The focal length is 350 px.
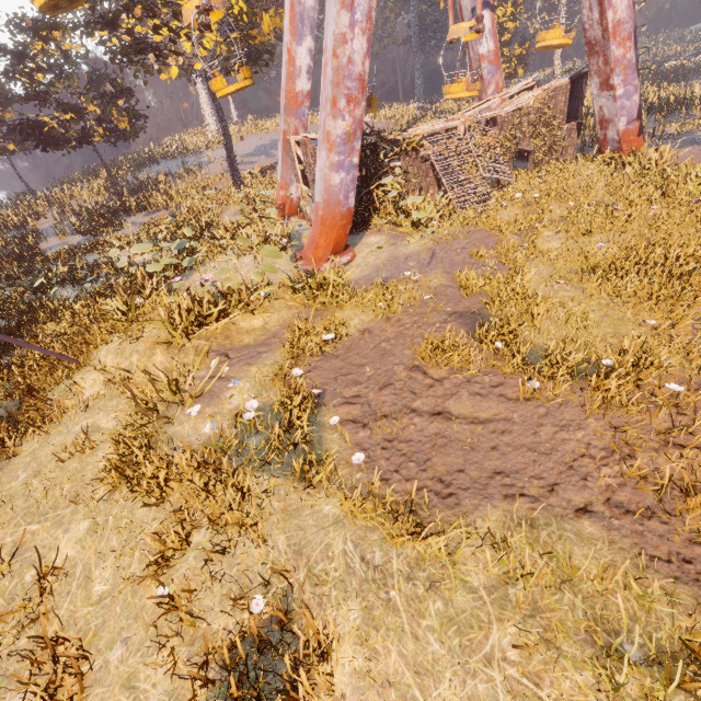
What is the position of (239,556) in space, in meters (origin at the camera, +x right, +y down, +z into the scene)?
(-1.44, 2.68, 4.55)

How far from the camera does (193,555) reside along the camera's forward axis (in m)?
4.77

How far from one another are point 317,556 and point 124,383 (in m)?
4.60

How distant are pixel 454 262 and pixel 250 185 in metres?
21.4

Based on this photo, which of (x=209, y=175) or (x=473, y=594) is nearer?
(x=473, y=594)

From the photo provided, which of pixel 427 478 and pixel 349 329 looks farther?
pixel 349 329

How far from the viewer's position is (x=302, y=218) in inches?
789

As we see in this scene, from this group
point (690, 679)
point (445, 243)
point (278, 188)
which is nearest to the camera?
point (690, 679)

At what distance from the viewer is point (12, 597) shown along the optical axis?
5199 millimetres

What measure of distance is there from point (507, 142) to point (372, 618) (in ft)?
63.6

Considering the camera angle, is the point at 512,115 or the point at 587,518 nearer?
the point at 587,518

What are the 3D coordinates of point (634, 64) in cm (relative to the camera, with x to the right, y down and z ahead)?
(1147, -1156, 1415)

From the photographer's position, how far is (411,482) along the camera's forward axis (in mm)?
5230

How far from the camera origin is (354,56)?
1089cm

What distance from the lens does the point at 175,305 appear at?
9391mm

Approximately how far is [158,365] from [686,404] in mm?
11084

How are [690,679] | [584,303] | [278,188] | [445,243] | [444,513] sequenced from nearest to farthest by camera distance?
1. [690,679]
2. [444,513]
3. [584,303]
4. [445,243]
5. [278,188]

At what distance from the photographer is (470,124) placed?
15320mm

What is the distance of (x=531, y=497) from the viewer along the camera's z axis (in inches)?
190

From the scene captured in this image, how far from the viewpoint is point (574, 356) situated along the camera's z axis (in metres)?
6.32

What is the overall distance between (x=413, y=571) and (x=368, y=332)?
563 centimetres

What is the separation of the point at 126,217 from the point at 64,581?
28.4m

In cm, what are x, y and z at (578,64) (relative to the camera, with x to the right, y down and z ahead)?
(4215, -5286, 6469)
